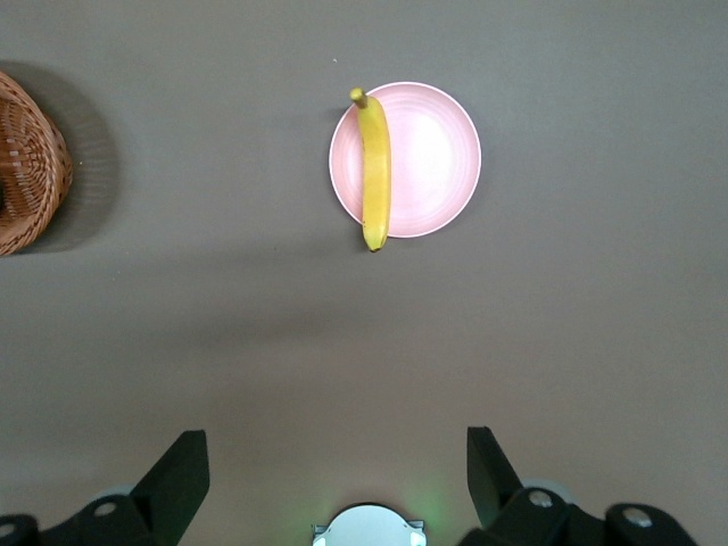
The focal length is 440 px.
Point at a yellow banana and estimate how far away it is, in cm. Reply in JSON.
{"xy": [370, 113], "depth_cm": 54.1}
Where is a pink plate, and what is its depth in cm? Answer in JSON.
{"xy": [433, 135], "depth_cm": 58.0}
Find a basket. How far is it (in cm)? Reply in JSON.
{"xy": [36, 165], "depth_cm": 55.9}
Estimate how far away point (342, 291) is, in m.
0.637
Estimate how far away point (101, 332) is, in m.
0.659
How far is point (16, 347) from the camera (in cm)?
66.8
